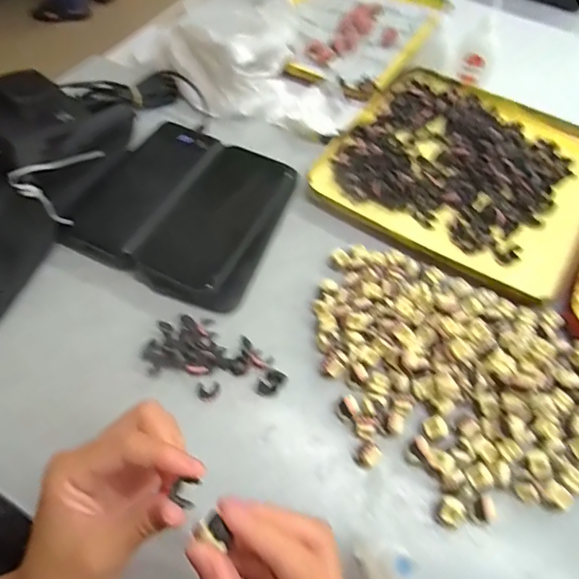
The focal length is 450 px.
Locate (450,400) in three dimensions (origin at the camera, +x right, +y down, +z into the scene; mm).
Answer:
(112, 77, 316)

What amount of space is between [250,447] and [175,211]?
0.690 feet

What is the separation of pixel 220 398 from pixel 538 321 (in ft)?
0.82

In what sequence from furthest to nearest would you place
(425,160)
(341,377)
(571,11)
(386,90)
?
(571,11) > (386,90) > (425,160) > (341,377)

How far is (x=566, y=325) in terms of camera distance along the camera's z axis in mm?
355

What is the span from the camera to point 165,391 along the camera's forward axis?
328mm

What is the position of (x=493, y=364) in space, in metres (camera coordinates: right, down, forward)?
(0.146, 0.054, 0.323)

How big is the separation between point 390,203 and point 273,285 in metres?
0.14

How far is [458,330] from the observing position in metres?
0.34

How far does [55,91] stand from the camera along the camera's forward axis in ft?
1.29

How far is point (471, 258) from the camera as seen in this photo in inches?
15.43

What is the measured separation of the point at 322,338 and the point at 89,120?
27.7 cm

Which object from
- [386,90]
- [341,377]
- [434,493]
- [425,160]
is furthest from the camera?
[386,90]

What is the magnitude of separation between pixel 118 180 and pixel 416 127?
30.7 cm

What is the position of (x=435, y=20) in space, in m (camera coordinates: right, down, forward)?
(0.188, -0.346, 0.577)

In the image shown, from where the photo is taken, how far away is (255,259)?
15.26 inches

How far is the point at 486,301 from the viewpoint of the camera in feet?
1.19

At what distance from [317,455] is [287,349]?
0.08 meters

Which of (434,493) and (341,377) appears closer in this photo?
(434,493)

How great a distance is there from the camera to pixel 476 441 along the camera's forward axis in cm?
30.7

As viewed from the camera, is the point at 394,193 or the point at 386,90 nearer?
the point at 394,193

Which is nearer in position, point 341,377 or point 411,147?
point 341,377

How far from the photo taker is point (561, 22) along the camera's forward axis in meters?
0.62
